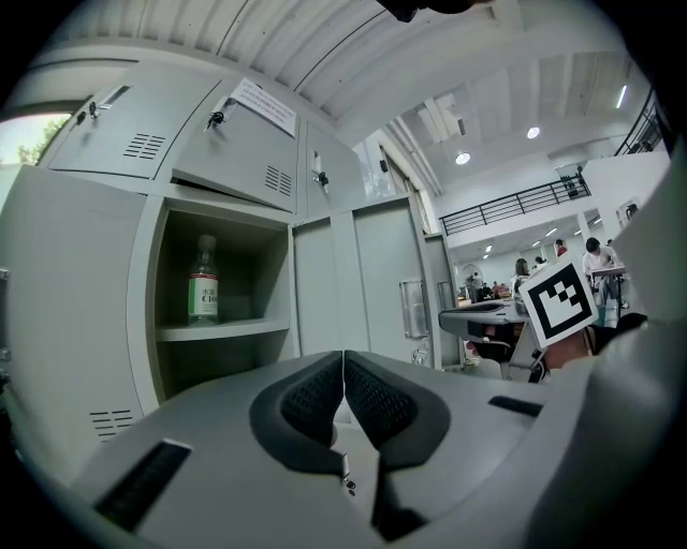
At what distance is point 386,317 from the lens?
0.837 feet

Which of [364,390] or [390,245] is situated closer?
[364,390]

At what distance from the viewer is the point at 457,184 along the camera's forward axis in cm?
496.6

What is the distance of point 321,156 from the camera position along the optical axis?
0.473 metres

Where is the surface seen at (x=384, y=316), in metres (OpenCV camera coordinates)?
(0.069, 0.073, 0.256)

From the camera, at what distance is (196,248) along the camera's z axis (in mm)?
304

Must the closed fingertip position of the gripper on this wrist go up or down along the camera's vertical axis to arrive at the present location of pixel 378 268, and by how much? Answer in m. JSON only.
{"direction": "up", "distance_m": 0.060}

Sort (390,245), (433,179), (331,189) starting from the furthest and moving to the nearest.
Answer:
(433,179) > (331,189) > (390,245)

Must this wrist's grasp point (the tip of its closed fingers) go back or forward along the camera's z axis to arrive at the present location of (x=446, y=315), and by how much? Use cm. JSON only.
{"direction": "forward", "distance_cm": 9.0}

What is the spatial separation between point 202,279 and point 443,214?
696.6 cm

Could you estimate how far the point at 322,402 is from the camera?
0.077 metres

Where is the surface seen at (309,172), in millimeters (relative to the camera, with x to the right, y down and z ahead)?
(-93, -288, 418)

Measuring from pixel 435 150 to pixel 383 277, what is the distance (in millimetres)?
5919

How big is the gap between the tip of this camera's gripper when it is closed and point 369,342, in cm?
16.3

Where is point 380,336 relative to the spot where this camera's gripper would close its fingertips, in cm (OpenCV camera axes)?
(5.5, 5.2, 14.4)

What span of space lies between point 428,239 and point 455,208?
21.054ft

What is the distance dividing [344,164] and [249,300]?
64.0 cm

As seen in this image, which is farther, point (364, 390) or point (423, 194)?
point (423, 194)

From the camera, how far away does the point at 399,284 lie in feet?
0.838

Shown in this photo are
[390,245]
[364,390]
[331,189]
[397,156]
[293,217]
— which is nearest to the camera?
[364,390]

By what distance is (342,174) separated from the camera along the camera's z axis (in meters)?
0.541

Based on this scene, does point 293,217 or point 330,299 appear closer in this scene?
point 330,299

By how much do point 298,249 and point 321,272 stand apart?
81 millimetres

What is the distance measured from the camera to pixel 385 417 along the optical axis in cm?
6.2

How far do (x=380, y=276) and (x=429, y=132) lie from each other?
5.572 m

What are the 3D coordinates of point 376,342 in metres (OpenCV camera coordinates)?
(0.056, 0.117, 0.254)

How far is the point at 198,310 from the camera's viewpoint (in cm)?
26.2
